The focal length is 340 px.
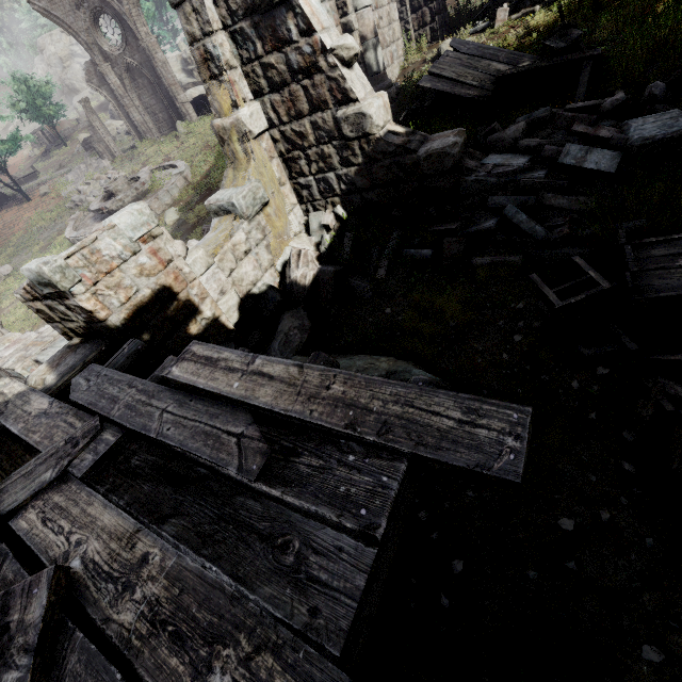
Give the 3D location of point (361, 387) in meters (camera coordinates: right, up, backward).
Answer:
(0.12, -0.26, -1.94)

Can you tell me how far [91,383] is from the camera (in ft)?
10.0

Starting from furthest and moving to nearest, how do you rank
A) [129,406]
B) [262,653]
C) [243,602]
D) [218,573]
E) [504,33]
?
[504,33], [129,406], [218,573], [243,602], [262,653]

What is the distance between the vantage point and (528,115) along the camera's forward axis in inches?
256

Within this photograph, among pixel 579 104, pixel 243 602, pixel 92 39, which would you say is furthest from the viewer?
pixel 92 39

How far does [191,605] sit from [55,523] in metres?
1.20

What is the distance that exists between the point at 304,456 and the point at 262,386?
59 cm

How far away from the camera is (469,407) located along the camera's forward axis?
1.66m

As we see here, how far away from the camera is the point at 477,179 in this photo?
18.2 feet

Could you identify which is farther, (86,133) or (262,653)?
(86,133)

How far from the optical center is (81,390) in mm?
3008

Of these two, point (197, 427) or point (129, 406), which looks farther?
point (129, 406)

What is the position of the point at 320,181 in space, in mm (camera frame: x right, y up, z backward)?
(-404, 3101, -6637)

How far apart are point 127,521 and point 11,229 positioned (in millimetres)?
32418

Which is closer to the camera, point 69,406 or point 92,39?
point 69,406

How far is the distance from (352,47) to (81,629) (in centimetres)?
679

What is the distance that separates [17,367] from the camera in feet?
23.4

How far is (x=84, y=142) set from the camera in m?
38.2

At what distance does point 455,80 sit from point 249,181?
19.4ft

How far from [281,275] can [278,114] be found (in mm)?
2784

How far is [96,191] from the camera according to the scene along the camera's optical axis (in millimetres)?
20297

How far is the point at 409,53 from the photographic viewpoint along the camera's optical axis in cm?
1195

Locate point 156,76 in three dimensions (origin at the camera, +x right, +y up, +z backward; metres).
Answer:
(-12.12, 17.36, -22.36)
